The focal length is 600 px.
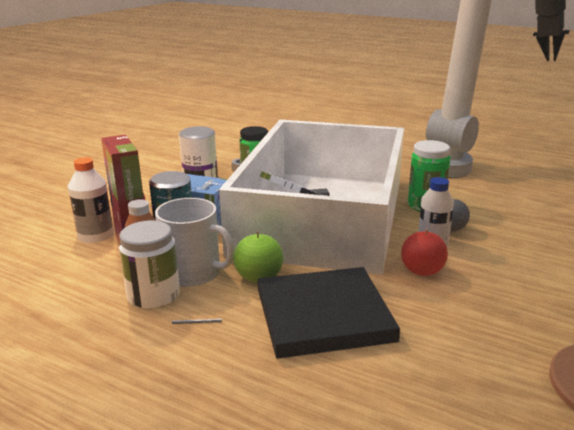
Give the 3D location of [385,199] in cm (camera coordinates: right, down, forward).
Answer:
(14.8, -2.4, 88.8)

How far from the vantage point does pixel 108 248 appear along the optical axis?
39.62 inches

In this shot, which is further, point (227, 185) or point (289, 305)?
point (227, 185)

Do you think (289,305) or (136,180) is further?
(136,180)

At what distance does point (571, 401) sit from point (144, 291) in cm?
55.0

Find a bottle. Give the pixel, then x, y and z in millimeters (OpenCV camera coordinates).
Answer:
(90, 203), at (-326, -19, 994)

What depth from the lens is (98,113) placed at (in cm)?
173.0

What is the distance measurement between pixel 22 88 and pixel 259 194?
143.5 centimetres

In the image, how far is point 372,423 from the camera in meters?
0.65

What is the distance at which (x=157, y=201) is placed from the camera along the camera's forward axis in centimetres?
95.3

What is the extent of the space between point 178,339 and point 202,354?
4.8 cm

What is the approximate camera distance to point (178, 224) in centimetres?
85.3

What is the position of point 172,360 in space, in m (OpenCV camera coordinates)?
(-0.143, 0.182, 0.746)

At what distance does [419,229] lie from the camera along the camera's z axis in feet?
3.28

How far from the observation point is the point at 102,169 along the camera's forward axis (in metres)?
1.33

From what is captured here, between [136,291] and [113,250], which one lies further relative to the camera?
[113,250]

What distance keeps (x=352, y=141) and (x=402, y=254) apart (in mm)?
384

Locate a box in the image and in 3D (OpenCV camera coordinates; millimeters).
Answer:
(325, 312), at (51, 130, 794)

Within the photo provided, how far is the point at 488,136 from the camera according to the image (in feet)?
5.01
